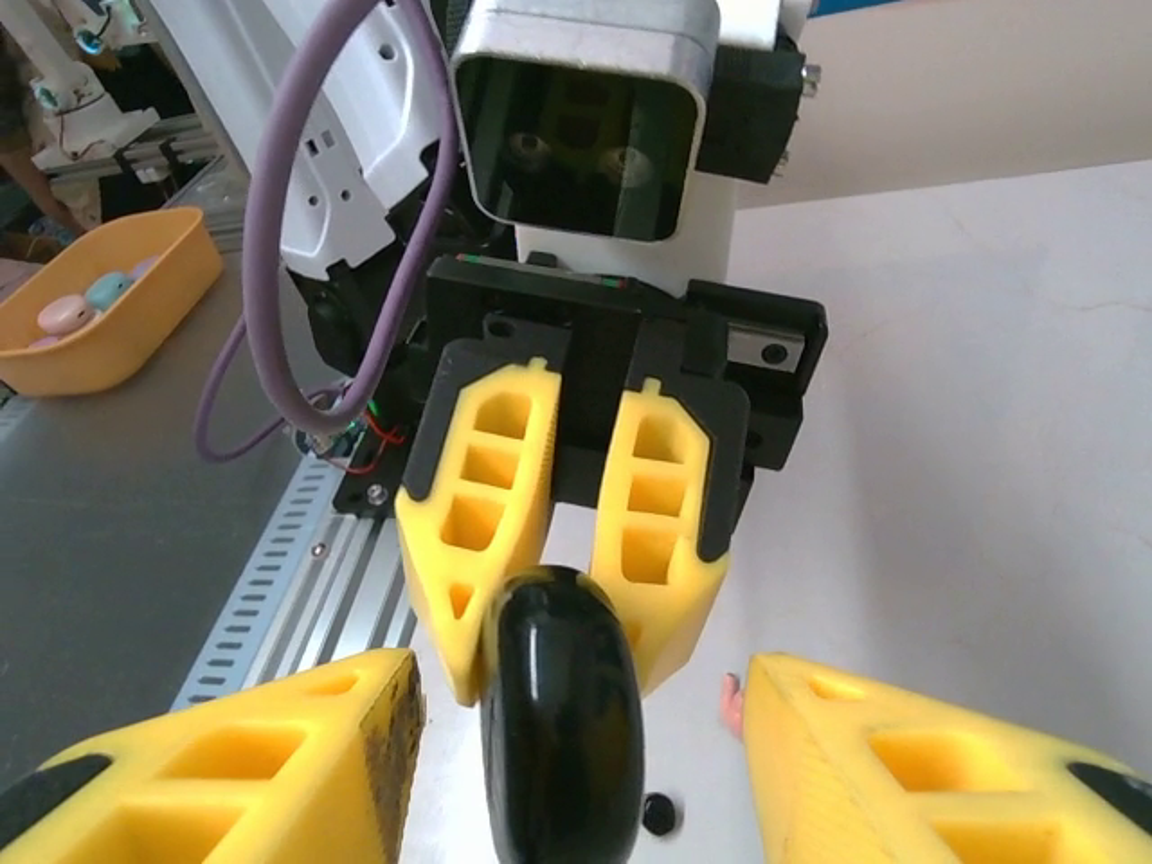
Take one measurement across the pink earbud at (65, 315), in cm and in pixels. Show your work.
Physical size ≈ 5.0 cm
Edge pixels: (43, 327), (89, 304)
Apparent size = sqrt((89 - 43)^2 + (327 - 304)^2) = 51 px
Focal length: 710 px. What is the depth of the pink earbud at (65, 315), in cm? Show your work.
Depth = focal length * physical size / apparent size = 710 * 5.0 / 51 = 69.6 cm
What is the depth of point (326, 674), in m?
0.08
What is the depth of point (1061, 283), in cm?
47.9
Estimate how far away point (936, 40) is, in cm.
58.1
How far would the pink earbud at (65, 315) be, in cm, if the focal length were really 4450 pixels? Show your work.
Depth = focal length * physical size / apparent size = 4450 * 5.0 / 51 = 436.3 cm
